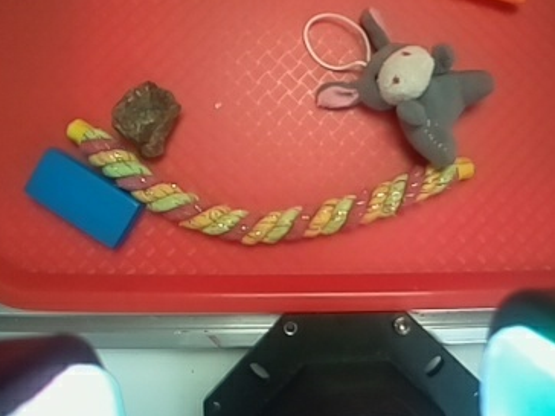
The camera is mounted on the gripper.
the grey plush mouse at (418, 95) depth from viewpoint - 24.8 cm
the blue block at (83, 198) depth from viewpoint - 27.6 cm
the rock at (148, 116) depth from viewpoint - 26.2 cm
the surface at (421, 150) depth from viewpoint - 25.7 cm
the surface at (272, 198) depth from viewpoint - 28.3 cm
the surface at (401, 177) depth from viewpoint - 27.1 cm
